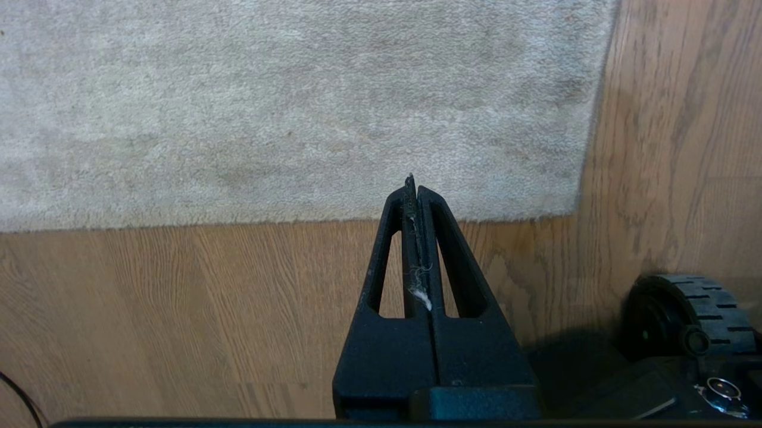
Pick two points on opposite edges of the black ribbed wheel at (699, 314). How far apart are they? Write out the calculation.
Physical span ≈ 14.0 cm
Endpoints: (622, 318), (742, 312)
Span in pixels = √((742 − 622)² + (318 − 312)²) = 120 px
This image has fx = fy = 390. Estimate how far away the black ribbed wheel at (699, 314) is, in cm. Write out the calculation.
Distance = focal length × physical span ÷ span in pixels = 390 × 14.0 ÷ 120 = 45.5 cm
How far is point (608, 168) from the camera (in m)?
0.458
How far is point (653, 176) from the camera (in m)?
0.460
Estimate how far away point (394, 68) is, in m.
0.411
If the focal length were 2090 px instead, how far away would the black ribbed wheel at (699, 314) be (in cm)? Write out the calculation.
Distance = focal length × physical span ÷ span in pixels = 2090 × 14.0 ÷ 120 = 243.8 cm
